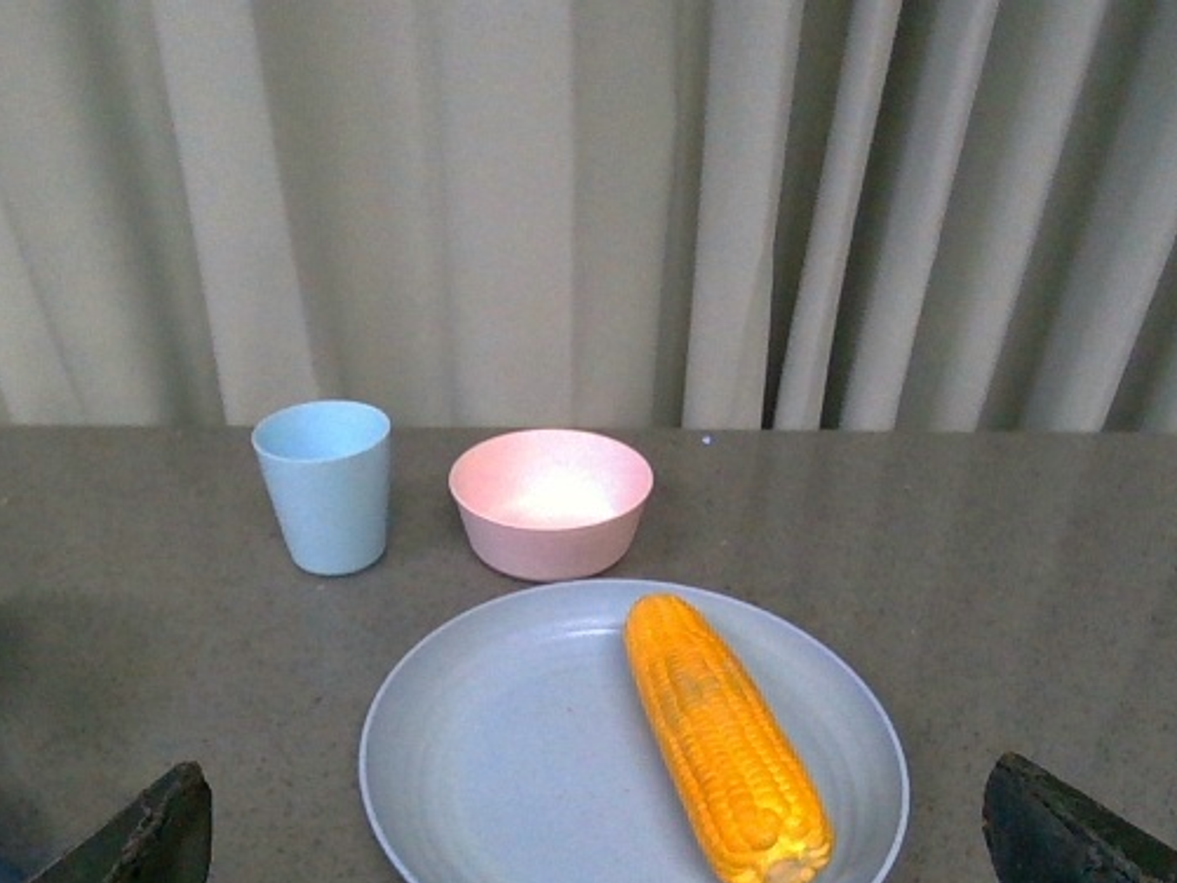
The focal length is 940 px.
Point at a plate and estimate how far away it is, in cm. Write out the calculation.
Position in the image: (520, 797)
Edge pixels: (360, 783), (908, 783)
Size in the image = 908 - 360 = 548 px
Real size ~ 22.1 cm
Depth = focal length * real size / size in the image = 940 * 22.1 / 548 = 37.9 cm
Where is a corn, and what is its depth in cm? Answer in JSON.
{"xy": [748, 797], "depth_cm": 34.0}
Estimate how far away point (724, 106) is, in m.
0.580
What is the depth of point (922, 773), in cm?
41.5
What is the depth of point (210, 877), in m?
0.372
